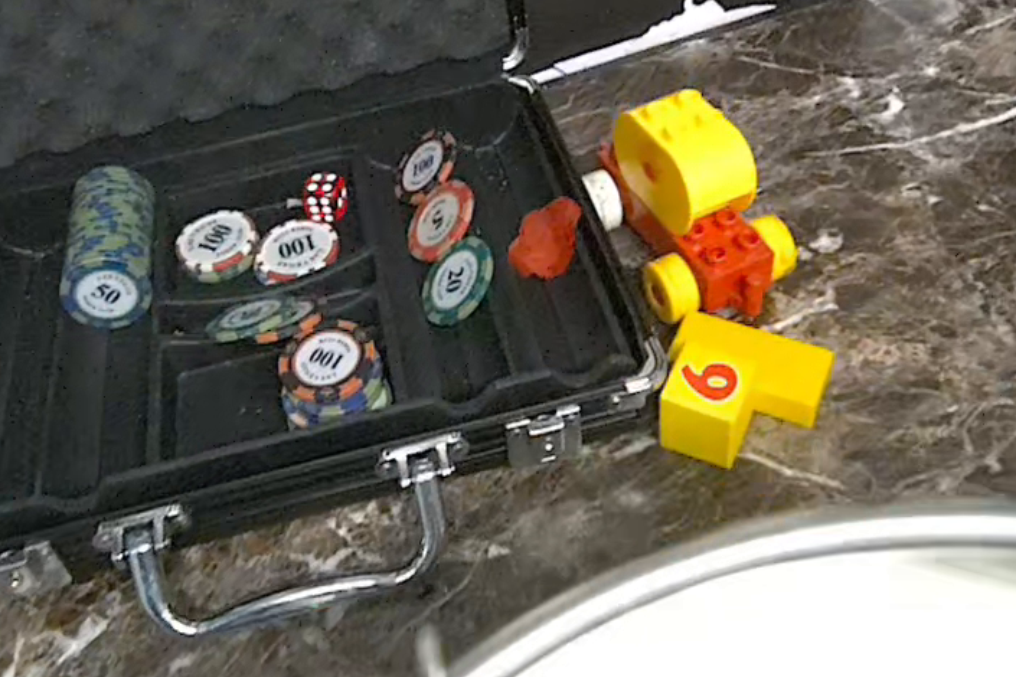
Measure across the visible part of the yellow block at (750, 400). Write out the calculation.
Real size ≈ 6.0 cm
Endpoints: (667, 377), (814, 418)
Size in the image = √((814 − 667)² + (418 − 377)²) = 153 px
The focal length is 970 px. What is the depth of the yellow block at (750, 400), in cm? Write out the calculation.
Distance = focal length × real size ÷ size in the image = 970 × 6.0 ÷ 153 = 38.0 cm
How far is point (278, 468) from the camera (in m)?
0.358
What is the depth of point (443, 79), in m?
0.497
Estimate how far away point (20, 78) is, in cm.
46.5
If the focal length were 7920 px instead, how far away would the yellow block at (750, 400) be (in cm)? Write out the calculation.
Distance = focal length × real size ÷ size in the image = 7920 × 6.0 ÷ 153 = 310.6 cm
